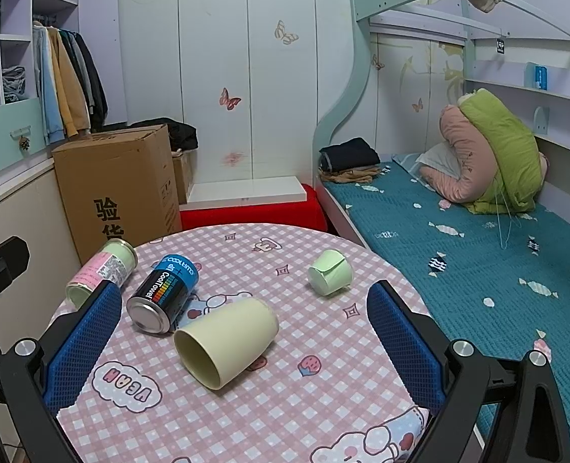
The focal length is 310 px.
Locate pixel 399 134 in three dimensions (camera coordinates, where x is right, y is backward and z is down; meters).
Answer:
(0.774, -1.882, -0.615)

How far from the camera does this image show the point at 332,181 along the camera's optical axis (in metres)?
1.68

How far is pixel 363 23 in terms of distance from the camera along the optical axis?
1489 mm

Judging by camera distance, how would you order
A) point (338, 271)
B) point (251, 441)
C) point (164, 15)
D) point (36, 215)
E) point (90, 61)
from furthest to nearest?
point (164, 15), point (90, 61), point (36, 215), point (338, 271), point (251, 441)

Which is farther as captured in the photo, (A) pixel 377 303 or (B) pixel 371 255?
(B) pixel 371 255

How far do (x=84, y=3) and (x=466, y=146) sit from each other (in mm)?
2219

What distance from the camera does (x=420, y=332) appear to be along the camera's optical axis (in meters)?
0.09

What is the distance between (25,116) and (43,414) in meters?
1.37

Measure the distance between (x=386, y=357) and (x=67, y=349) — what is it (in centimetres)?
35.7

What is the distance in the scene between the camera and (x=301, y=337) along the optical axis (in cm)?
38.6

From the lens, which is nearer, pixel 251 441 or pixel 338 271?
pixel 251 441

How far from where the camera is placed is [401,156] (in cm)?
191.5

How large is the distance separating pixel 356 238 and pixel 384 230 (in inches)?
4.93

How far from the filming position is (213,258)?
55.2 centimetres

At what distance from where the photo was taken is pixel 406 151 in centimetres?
194.3

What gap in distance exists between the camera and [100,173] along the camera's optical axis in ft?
3.33

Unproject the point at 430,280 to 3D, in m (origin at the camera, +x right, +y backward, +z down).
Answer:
(0.473, -0.917, 0.165)

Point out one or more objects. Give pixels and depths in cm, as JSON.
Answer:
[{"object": "round table", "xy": [244, 450], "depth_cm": 24.5}, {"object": "blue can", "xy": [163, 294], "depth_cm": 37.0}, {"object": "bunk bed", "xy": [471, 224], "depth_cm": 121.5}, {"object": "small green paper cup", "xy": [330, 272], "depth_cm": 43.1}]
